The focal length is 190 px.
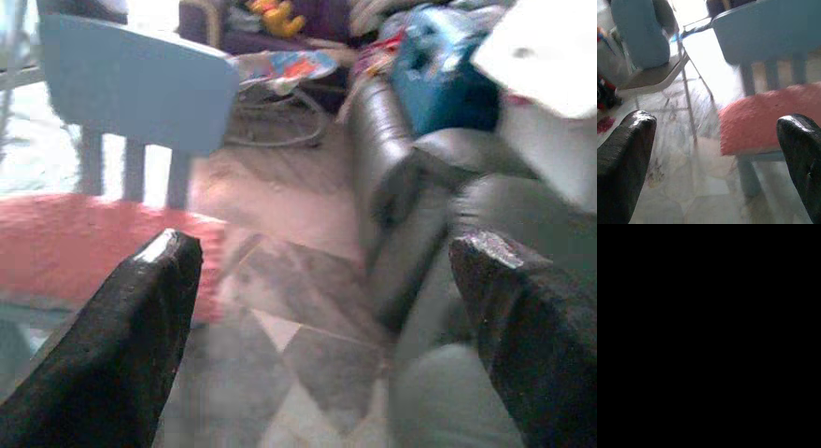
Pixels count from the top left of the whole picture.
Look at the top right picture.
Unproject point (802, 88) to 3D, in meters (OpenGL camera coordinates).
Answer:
(0.311, 0.079, -0.638)

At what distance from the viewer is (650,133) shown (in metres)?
0.093

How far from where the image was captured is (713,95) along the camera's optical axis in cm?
138.6

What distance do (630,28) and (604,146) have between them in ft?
3.698

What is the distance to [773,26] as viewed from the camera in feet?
1.967

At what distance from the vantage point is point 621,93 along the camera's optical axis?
101.7cm

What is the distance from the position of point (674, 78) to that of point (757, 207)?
2.359 ft

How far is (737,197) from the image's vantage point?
0.824 meters

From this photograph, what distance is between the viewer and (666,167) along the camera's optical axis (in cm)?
105.8

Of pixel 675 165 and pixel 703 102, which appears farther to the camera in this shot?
pixel 703 102

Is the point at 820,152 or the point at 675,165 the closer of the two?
the point at 820,152

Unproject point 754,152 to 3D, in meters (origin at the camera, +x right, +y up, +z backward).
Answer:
(0.134, -0.119, -0.565)

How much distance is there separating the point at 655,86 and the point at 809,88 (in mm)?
660

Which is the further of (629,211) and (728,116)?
(728,116)

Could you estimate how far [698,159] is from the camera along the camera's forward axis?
102.2 centimetres

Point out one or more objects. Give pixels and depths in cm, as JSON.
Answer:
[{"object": "pillow", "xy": [754, 122], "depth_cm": 59.2}]

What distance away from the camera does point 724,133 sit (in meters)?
0.609

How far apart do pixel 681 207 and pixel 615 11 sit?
1.052m
